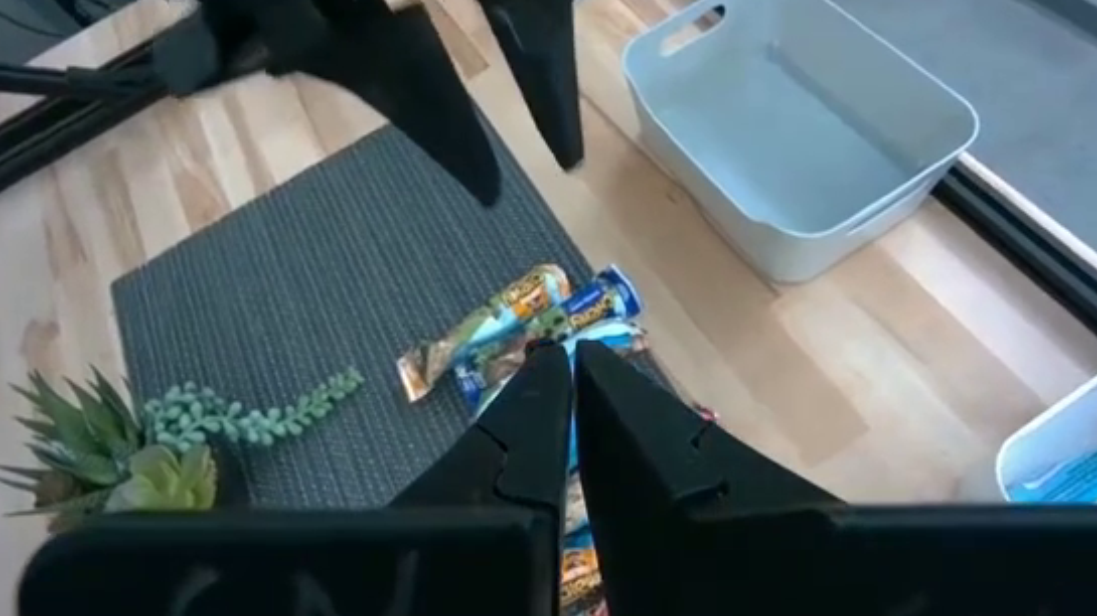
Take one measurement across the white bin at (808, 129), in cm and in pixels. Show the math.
Real size ≈ 15.3 cm
Edges: (694, 197), (874, 33)
Size in the image = √((874 − 694)² + (197 − 33)²) = 244 px
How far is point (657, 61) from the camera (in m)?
0.479
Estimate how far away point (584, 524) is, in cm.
37.6
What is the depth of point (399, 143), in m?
0.571
